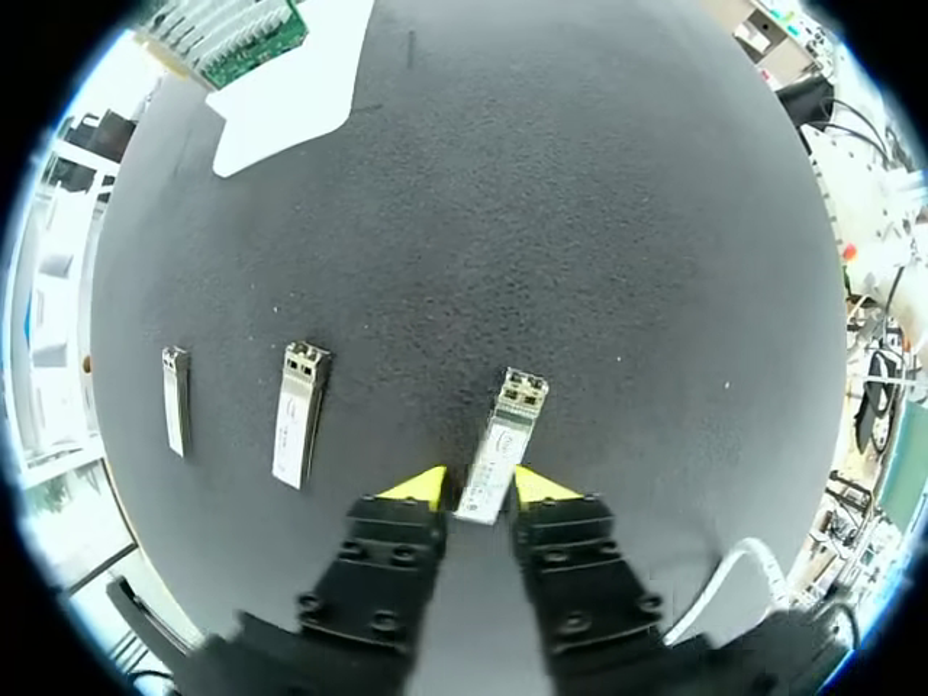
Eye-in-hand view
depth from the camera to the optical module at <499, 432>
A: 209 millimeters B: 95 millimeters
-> B
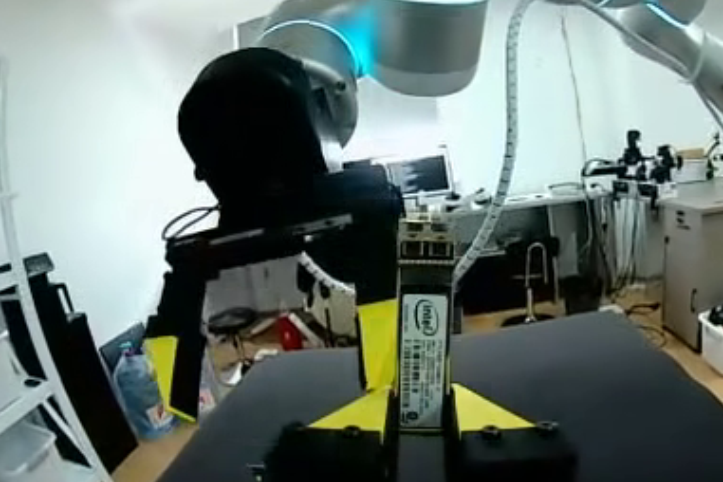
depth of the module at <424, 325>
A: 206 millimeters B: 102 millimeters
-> B
